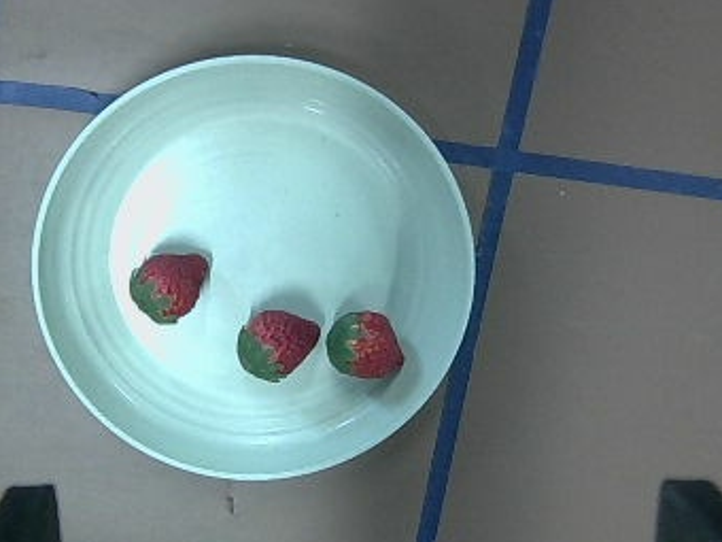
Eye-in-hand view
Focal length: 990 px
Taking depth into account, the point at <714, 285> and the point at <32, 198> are 32.2 centimeters apart.
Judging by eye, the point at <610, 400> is 49.8 centimeters from the camera.
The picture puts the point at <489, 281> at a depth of 47.5 centimeters.
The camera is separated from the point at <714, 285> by 48.4 centimeters.
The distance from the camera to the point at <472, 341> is 48.4 centimeters.
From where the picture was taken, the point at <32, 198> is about 44.7 centimeters away.
